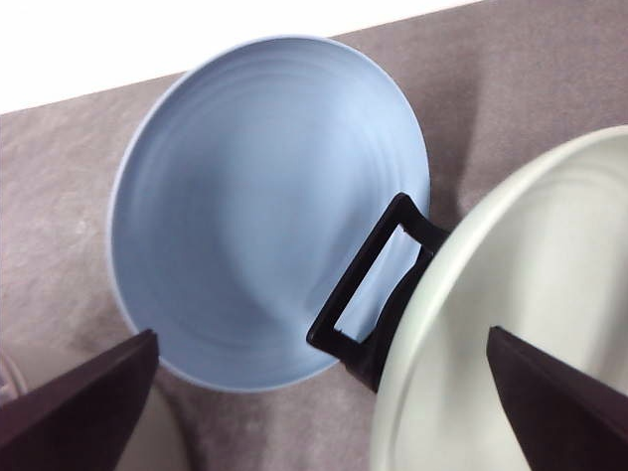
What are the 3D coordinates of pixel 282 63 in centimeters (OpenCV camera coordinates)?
(-1.6, -8.8, 23.0)

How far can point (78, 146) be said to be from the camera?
58.4 cm

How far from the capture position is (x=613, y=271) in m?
0.200

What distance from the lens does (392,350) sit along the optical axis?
0.130 meters

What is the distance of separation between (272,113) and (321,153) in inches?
1.55

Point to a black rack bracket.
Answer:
(369,286)

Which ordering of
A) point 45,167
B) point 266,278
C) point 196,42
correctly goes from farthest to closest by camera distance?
point 45,167 > point 196,42 > point 266,278

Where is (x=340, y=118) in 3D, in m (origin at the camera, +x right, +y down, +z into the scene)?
(0.015, -0.068, 0.261)

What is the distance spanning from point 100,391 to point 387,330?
0.225m

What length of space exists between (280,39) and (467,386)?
0.175 m

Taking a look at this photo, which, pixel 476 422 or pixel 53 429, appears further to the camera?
pixel 476 422

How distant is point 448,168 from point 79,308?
384 mm

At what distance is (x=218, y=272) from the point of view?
256mm

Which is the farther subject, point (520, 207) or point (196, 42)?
point (196, 42)

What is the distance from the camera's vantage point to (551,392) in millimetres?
86

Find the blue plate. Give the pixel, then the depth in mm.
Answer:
[265, 207], 263 mm

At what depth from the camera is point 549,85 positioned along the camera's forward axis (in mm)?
332

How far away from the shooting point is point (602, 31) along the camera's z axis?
33.1 centimetres

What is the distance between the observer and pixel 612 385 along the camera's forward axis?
21.6cm
